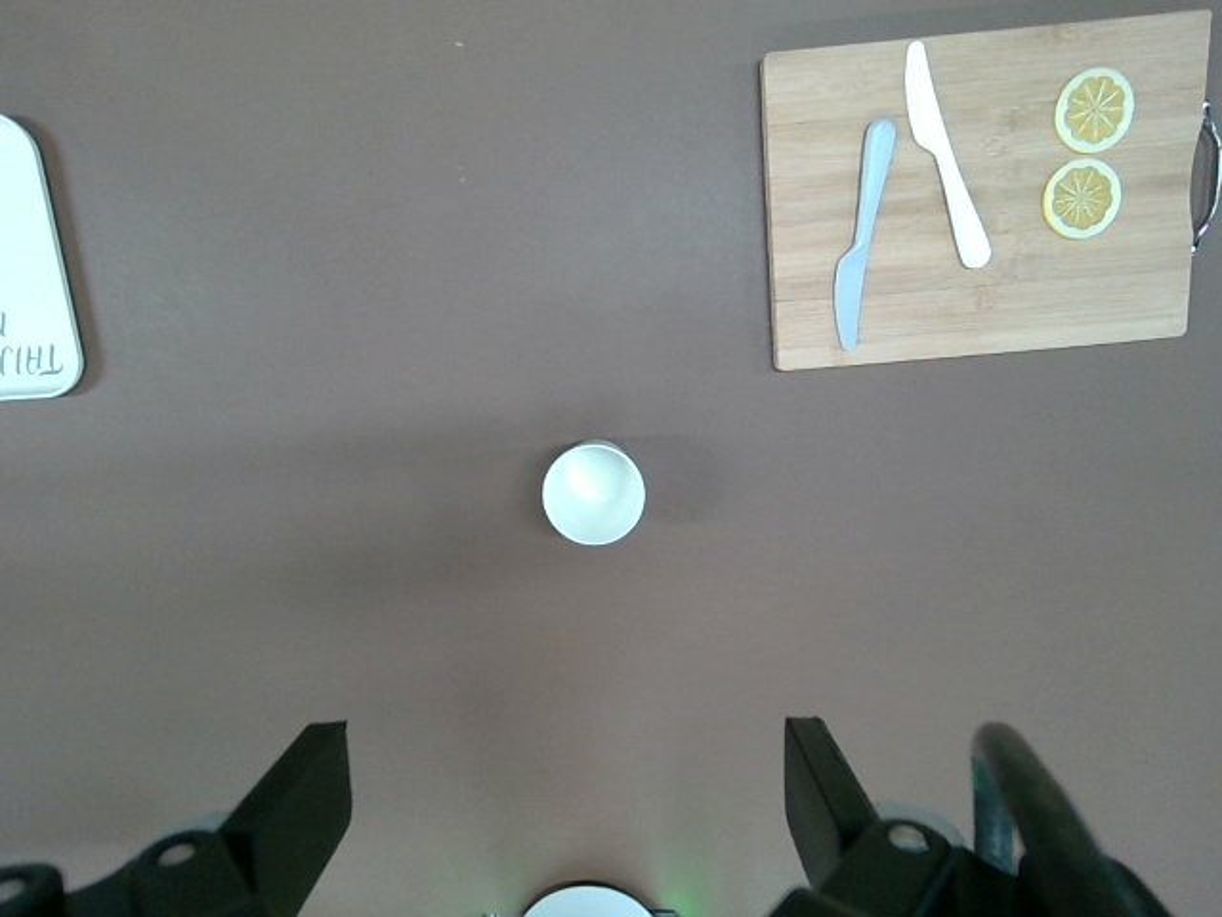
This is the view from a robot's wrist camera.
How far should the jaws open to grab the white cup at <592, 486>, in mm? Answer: 77 mm.
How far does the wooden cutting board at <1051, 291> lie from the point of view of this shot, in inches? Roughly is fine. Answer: 23 in.
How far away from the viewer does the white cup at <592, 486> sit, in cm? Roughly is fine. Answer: 58 cm.
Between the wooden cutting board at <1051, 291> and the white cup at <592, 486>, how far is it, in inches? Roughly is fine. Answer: 16 in.
